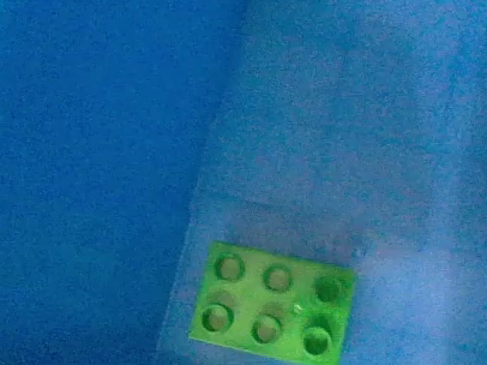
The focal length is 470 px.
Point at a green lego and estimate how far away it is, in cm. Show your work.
Location: (264, 304)
Edge pixels: (202, 287), (347, 322)
Size in pixels = √((347 − 202)² + (322 − 287)²) = 149 px
Real size ≈ 4.7 cm
Depth = focal length × real size / size in pixels = 470 × 4.7 / 149 = 14.8 cm
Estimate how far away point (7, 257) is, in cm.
8.3
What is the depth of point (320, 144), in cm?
17.4
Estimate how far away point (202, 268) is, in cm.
17.0
